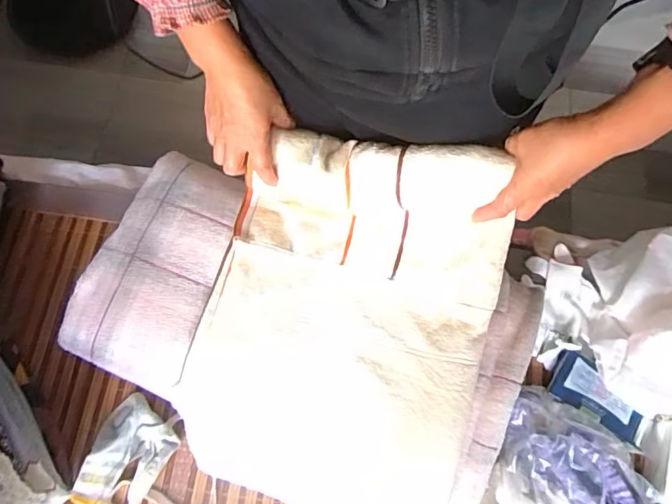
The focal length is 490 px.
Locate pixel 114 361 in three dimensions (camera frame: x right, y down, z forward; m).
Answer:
(-0.260, 0.128, 0.576)

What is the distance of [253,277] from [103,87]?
1034mm

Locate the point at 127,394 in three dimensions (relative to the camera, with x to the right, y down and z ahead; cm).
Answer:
(-27.4, 18.6, 64.6)

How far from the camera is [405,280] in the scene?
0.568 meters

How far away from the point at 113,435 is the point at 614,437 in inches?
24.27

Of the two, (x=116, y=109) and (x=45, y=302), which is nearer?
(x=45, y=302)

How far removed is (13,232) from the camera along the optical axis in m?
0.699

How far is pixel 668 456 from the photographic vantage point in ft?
1.932

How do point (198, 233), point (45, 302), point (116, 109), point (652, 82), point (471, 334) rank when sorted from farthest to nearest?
1. point (116, 109)
2. point (45, 302)
3. point (198, 233)
4. point (471, 334)
5. point (652, 82)

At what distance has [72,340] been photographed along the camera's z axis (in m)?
0.570

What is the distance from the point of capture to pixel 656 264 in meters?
0.648

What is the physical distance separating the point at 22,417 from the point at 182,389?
195 mm

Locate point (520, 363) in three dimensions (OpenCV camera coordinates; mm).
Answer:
(212, 127, 562)

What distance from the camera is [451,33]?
28.4 cm

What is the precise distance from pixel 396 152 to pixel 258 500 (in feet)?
1.519

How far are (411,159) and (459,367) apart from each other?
0.761 feet

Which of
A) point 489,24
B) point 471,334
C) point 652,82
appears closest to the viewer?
point 489,24

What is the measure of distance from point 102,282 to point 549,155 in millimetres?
508

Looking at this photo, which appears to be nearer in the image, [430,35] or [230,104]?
[430,35]

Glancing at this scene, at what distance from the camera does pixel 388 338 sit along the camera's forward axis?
0.563 metres

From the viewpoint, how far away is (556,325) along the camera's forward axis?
2.175 feet

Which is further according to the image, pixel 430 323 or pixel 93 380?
pixel 93 380

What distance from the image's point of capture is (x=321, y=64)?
37.0 cm
